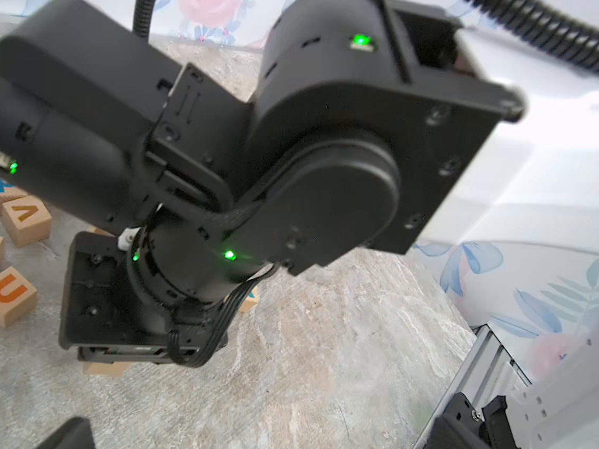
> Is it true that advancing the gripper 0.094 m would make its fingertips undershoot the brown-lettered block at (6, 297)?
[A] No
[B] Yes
[B]
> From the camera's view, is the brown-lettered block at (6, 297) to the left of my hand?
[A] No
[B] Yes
[B]
